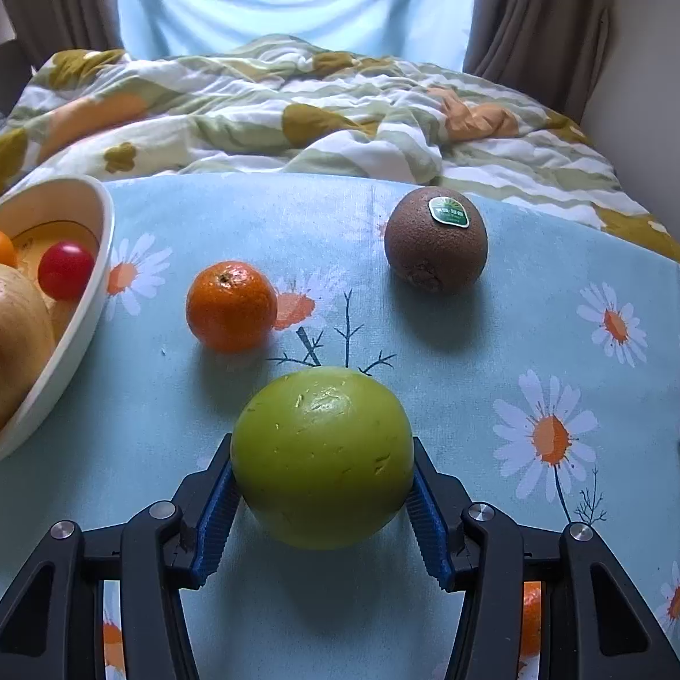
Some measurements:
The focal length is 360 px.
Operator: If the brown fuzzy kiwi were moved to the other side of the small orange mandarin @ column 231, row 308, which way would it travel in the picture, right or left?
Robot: left
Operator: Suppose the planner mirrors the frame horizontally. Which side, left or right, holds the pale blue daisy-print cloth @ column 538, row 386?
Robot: left
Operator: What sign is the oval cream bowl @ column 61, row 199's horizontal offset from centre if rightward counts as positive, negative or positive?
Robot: negative
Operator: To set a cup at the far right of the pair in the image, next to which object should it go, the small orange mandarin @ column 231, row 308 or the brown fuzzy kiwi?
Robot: the brown fuzzy kiwi
